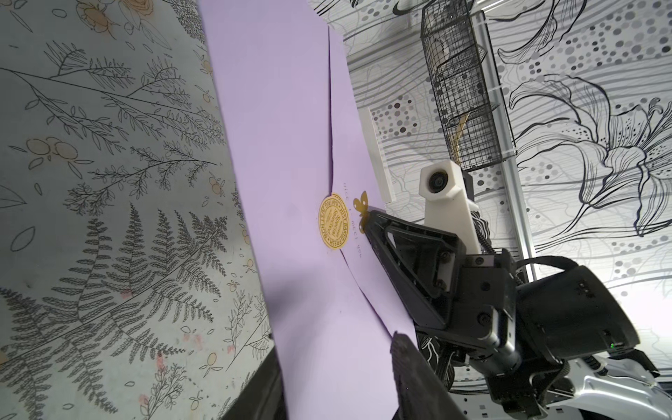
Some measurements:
Where along the depth axis is the surface at [551, 117], counting from the camera?

about 0.560 m

What's the camera depth reading for the surface at [106, 167]?

about 0.150 m

What is the true 3D distance from the surface at [377, 288] to the surface at [363, 301]?

about 0.016 m

Say the depth of the surface at [431, 12].

about 0.576 m

Is the surface at [373, 390] more than 0.055 m from where the picture was taken?

yes

How far is the surface at [431, 12] to the surface at [373, 390]?

about 0.734 m

Tell me the distance between the surface at [519, 23] and the surface at [106, 167].

about 0.792 m

So how far away from us is the surface at [377, 288] in this picture?

about 0.147 m

